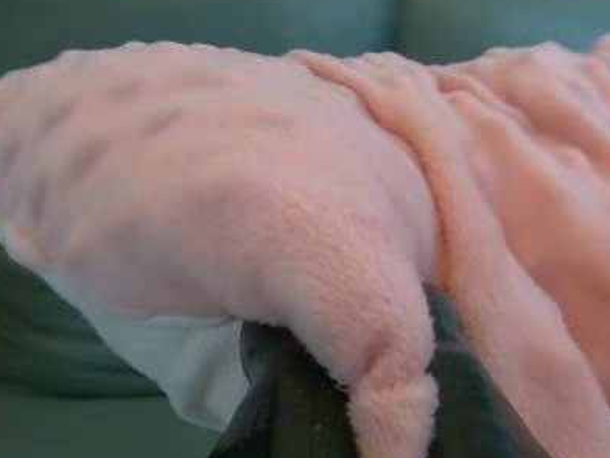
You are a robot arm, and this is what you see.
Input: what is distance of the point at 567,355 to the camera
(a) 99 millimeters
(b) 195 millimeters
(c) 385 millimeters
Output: (a)
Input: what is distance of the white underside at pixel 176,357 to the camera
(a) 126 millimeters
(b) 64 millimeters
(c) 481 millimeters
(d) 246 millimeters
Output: (a)
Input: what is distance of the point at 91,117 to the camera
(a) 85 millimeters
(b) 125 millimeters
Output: (b)
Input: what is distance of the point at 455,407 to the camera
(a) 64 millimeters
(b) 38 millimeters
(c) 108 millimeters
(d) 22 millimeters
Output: (a)
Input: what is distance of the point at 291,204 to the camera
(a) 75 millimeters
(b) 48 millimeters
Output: (a)
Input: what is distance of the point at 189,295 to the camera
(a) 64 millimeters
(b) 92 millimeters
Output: (b)
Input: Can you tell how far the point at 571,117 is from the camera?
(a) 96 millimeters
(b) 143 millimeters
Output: (b)
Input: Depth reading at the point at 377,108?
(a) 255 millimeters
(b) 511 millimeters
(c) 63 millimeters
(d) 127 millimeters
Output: (d)
